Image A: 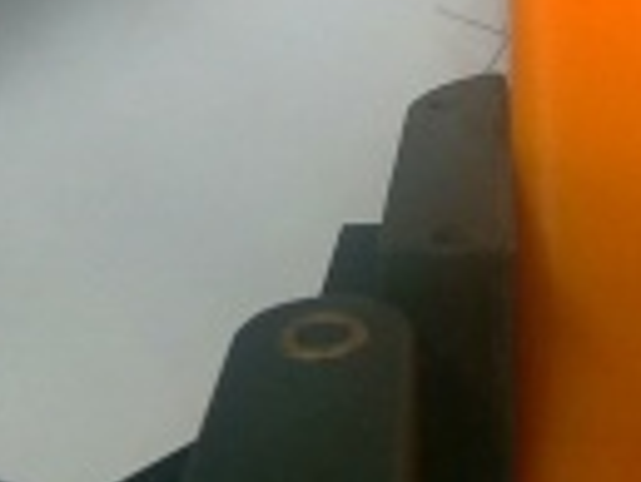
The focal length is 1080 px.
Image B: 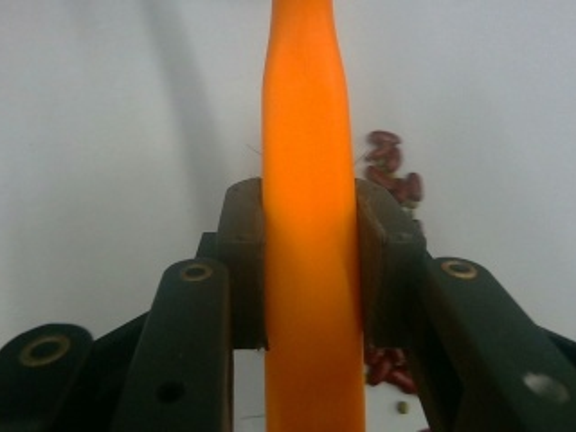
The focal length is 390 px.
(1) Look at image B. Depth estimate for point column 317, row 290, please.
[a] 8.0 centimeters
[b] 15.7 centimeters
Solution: a
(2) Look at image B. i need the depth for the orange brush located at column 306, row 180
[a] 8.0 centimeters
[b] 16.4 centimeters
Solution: a
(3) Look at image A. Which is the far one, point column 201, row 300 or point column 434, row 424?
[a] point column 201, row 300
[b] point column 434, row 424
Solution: a
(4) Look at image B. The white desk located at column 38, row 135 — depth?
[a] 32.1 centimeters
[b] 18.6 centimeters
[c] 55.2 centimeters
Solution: b
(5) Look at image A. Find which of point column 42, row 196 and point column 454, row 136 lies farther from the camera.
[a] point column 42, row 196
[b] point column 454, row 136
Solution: a
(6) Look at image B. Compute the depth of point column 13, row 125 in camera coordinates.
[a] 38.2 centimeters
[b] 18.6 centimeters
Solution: b
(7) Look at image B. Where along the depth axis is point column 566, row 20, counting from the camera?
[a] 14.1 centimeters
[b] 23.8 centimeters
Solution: b
